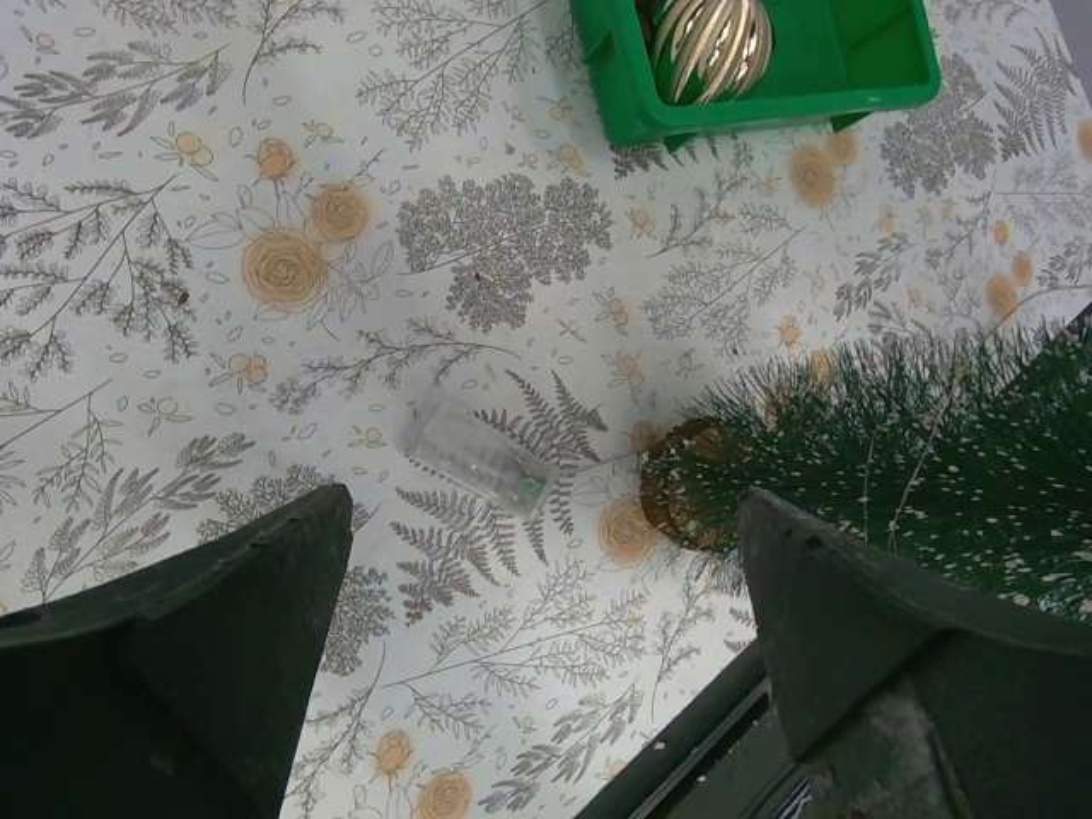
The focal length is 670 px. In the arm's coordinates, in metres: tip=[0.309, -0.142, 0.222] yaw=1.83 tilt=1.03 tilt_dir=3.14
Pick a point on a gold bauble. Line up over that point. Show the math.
Gold bauble: at (708, 41)
Where the gripper would land: (379, 493)
Gap right in the image ≈ 0.153 m
Gap up in the image ≈ 0.245 m
Image right, in the arm's axes = (cos(yaw), sin(yaw)) = (cos(1.83), sin(1.83)) = (-0.256, 0.967)
Image up, in the arm's axes = (-sin(yaw), cos(yaw)) = (-0.967, -0.256)
Move = gap right * image right + gap up * image up = 0.153 * (-0.256, 0.967) + 0.245 * (-0.967, -0.256) = (-0.276, 0.085) m
Target = tip + move = (0.309, -0.142) + (-0.276, 0.085) = (0.033, -0.057) m
Length of the move = sqrt((-0.276)^2 + 0.085^2) = 0.289 m
Lined up before moving (within 0.02 m)? 0.289 >= 0.02, so no
